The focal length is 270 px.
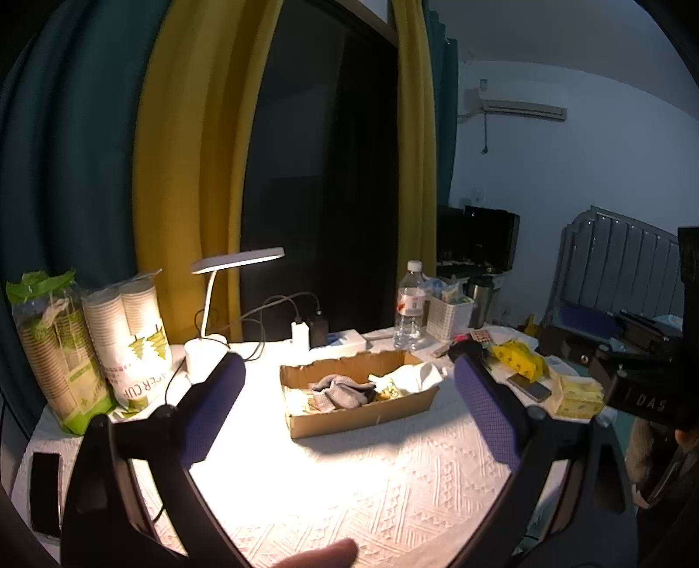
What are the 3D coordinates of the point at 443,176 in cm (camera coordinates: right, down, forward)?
(66.4, -72.6, 166.4)

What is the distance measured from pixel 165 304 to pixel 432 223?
1.17m

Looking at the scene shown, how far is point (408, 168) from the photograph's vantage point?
1.10 meters

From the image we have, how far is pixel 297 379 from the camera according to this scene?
0.46m

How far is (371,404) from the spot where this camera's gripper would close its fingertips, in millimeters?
284

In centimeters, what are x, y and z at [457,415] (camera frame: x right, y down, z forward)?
(20.5, 24.8, 42.3)

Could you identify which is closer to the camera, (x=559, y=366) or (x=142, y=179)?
(x=142, y=179)

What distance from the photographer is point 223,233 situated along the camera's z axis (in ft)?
2.04

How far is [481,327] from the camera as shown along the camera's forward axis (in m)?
0.75

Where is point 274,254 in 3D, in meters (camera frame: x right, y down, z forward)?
(-0.114, -0.042, 0.407)

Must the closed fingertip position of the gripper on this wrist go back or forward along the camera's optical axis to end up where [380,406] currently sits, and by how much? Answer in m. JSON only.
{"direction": "forward", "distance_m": 0.250}

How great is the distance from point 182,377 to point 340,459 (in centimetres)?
34.7

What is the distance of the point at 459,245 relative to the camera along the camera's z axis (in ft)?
6.38

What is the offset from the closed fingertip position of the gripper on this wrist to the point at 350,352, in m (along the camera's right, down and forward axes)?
(0.008, 0.132, 0.491)

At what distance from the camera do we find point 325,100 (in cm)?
96.0

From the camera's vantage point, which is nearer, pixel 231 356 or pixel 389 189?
pixel 231 356

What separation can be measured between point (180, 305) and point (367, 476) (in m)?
0.54

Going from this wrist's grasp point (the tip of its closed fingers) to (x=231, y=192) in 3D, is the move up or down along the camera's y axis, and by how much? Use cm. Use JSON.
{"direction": "up", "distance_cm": 25.1}

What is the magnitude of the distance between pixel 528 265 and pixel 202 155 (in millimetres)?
2331

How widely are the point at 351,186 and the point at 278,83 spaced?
55.7 centimetres

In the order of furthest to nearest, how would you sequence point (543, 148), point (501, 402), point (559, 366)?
point (543, 148) → point (559, 366) → point (501, 402)

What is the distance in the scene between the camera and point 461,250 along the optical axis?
1971 millimetres

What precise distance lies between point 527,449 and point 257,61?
780mm

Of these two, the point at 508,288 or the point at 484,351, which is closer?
the point at 484,351

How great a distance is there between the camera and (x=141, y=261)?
483 mm

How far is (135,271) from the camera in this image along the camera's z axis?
0.49m

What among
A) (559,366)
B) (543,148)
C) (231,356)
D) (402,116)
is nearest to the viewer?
(231,356)
